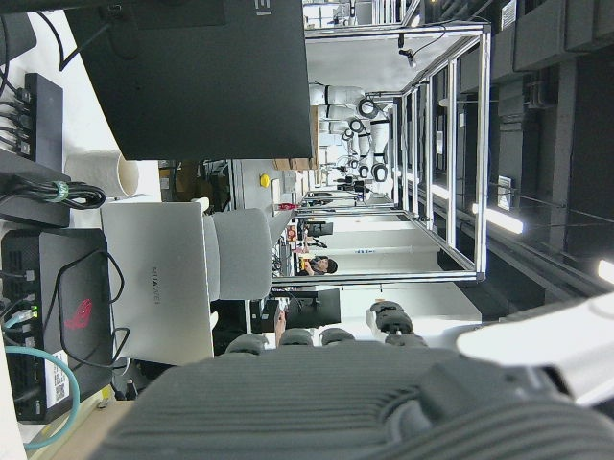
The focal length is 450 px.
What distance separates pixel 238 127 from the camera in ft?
2.339

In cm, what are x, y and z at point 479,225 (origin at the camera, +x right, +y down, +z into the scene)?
(74.6, -3.3, 194.4)

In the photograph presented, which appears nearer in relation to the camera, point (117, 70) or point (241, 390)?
point (241, 390)

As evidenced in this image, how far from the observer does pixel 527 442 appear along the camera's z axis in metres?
0.065

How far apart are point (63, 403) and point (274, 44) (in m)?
0.585

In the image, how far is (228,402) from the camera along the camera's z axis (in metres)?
0.088

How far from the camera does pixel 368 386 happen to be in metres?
0.089

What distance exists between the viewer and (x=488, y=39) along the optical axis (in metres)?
1.777

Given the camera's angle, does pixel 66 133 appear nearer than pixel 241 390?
No

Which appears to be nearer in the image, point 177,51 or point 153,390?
point 153,390

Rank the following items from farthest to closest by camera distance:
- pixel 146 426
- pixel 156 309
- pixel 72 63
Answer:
1. pixel 156 309
2. pixel 72 63
3. pixel 146 426

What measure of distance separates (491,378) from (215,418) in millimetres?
52

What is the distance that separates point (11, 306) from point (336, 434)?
0.639 m

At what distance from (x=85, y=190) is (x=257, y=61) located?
0.307 metres

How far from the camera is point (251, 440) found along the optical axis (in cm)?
7.9

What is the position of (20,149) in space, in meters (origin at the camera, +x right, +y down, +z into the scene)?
(-0.403, -0.118, 0.622)

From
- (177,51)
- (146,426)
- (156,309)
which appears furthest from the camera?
(156,309)

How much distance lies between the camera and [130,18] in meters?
0.600

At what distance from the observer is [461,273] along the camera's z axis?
1.861 metres

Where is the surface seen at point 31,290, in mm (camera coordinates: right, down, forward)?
(-381, 79, 611)

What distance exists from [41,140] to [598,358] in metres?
0.706

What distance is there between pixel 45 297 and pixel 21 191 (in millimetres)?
162

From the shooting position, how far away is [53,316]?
0.640 m
